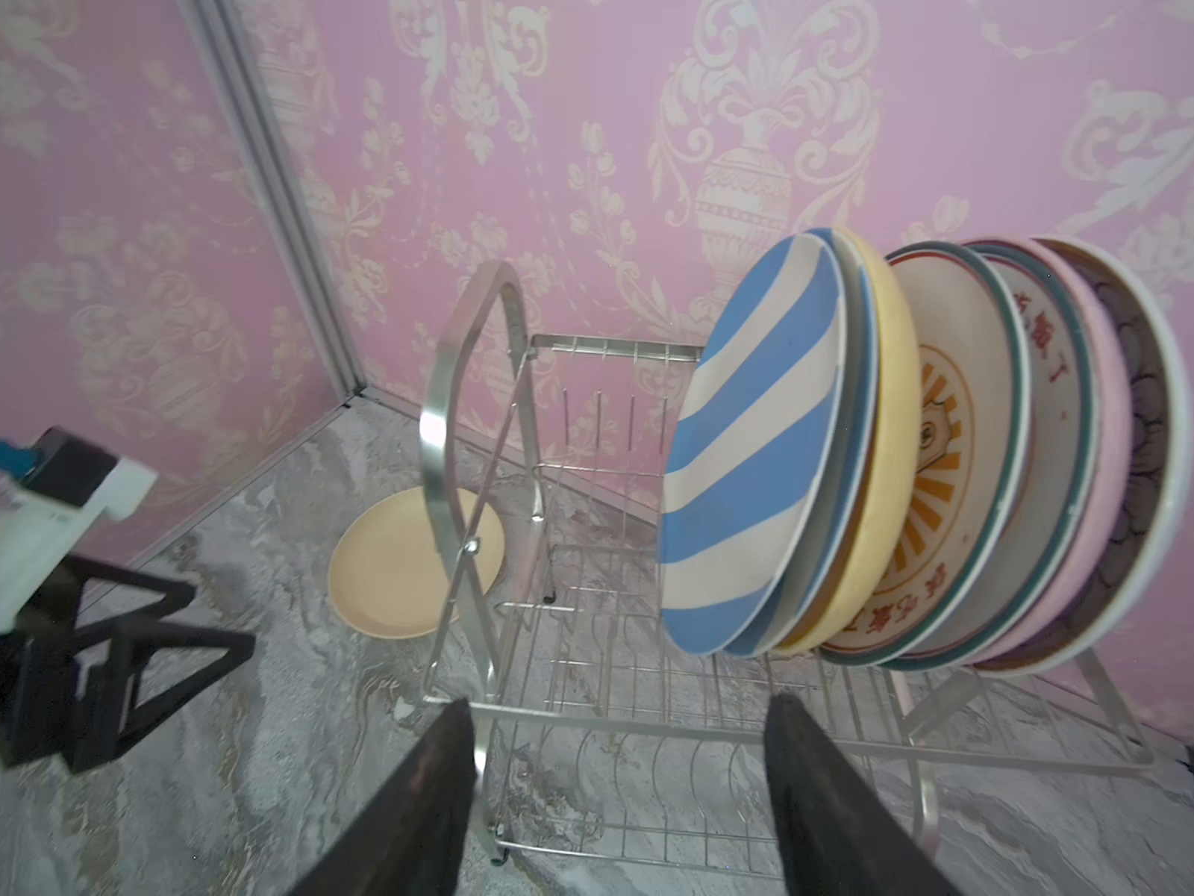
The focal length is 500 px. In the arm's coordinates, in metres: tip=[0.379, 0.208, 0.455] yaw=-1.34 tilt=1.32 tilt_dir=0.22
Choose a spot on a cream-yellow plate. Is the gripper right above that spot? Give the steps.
Cream-yellow plate: pixel (870, 539)
Spot straight below the gripper: below the picture
Offset right in the picture ≈ 0.092 m
Offset up in the picture ≈ 0.071 m
Picture right, in the arm's axes = (cos(yaw), sin(yaw)) = (cos(-1.34), sin(-1.34)) = (0.229, -0.973)
Picture up, in the arm's axes = (-sin(yaw), cos(yaw)) = (0.973, 0.229)
Move = offset right × picture right + offset up × picture up = 0.092 × (0.229, -0.973) + 0.071 × (0.973, 0.229) = (0.090, -0.073) m
Target = tip + move = (0.379, 0.208) + (0.090, -0.073) = (0.469, 0.135) m
Distance to move = √(0.090² + (-0.073)²) = 0.116 m
Lined up (within 0.02 m)? 0.116 ≥ 0.02, so no
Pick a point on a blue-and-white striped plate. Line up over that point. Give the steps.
Blue-and-white striped plate: pixel (766, 387)
Spot straight below the gripper: below the picture
Offset right in the picture ≈ 0.078 m
Offset up in the picture ≈ 0.162 m
Picture right, in the arm's axes = (cos(yaw), sin(yaw)) = (cos(-1.34), sin(-1.34)) = (0.229, -0.973)
Picture up, in the arm's axes = (-sin(yaw), cos(yaw)) = (0.973, 0.229)
Move = offset right × picture right + offset up × picture up = 0.078 × (0.229, -0.973) + 0.162 × (0.973, 0.229) = (0.175, -0.039) m
Target = tip + move = (0.379, 0.208) + (0.175, -0.039) = (0.554, 0.169) m
Distance to move = √(0.175² + (-0.039)²) = 0.179 m
Lined up already (within 0.02 m)? 0.179 ≥ 0.02, so no
